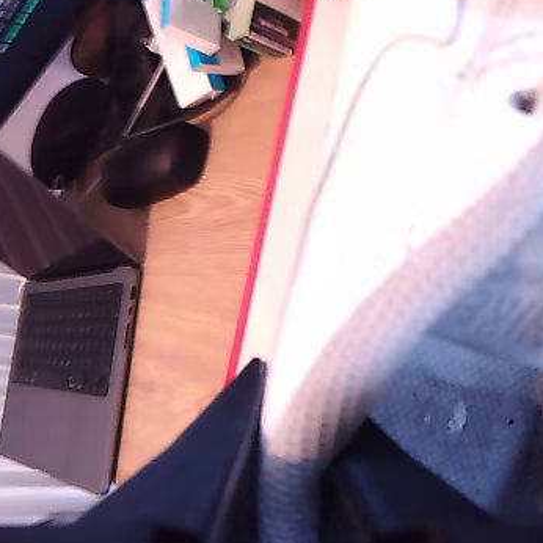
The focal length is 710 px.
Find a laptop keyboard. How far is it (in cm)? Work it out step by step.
Pixel: (66, 336)
Opposite edges: (59, 388), (74, 289)
Size in the image = √((74 − 59)² + (388 − 289)²) = 100 px
Physical size ≈ 11.4 cm
Distance from the camera = focal length × physical size ÷ size in the image = 710 × 11.4 ÷ 100 = 80.9 cm
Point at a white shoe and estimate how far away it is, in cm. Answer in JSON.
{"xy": [388, 234], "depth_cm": 8.9}
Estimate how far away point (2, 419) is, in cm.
95.1
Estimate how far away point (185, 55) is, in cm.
64.1
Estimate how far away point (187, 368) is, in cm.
63.1
